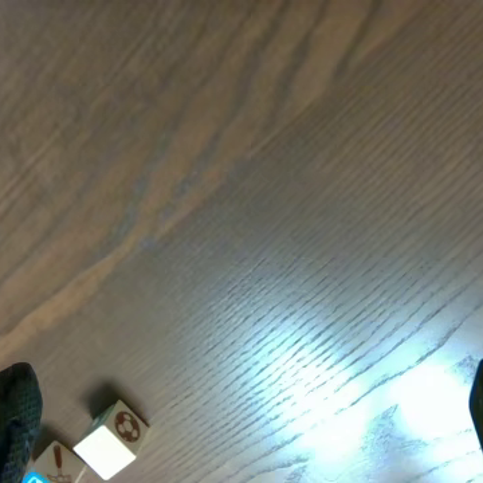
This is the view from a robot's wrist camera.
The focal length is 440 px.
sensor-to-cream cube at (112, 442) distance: 273 mm
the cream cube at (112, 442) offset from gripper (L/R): Left: 86 mm
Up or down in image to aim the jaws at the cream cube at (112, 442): Down
